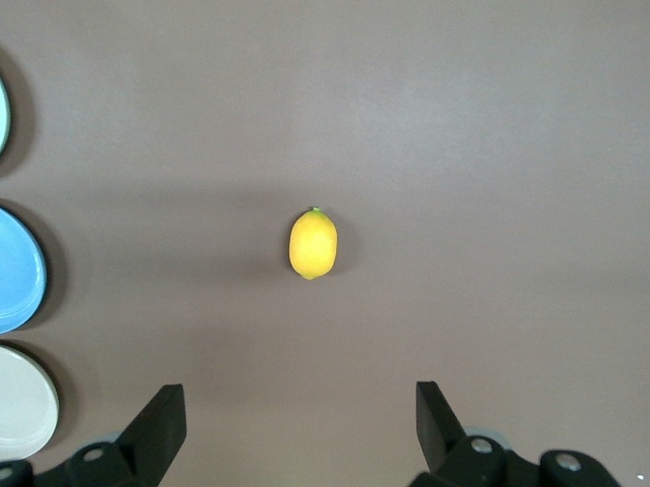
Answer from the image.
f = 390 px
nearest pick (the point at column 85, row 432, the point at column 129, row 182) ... point at column 129, row 182
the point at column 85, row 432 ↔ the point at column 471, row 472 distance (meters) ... 0.708
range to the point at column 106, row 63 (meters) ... 0.494
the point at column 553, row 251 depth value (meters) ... 0.531
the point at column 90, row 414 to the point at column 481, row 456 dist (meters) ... 0.683
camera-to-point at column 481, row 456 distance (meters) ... 0.100
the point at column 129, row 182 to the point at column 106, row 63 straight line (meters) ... 0.150
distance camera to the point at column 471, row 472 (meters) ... 0.094
